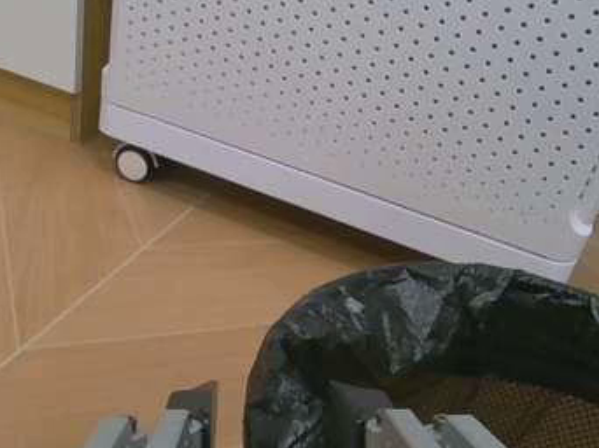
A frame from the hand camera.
Prompt: is the camera less than 51 cm away from the spot at (307, 221)
Response: No.

Prompt: Which is the closer of the two, the spot at (167, 179) or the spot at (204, 261)?
Response: spot at (204, 261)

Prompt: What's the depth of the spot at (79, 391) in this frame in centimetres? A rough figure will do. Digits only.
Response: 55

Prompt: Report the depth value at the spot at (135, 98). Answer in centimetres. A rough figure will do. Digits only.
Response: 80

Prompt: I need to know if the spot at (48, 93) is closer than 150 cm to the camera.
Response: Yes.

Prompt: What's the distance to the spot at (169, 72) from the camera position in centimetres? A rough figure will do. Digits only.
Response: 77

Prompt: Measure the straight-line distance from the spot at (79, 391) to the spot at (48, 93). Answer in centimetres. A rough figure will do. Digits only.
Response: 49

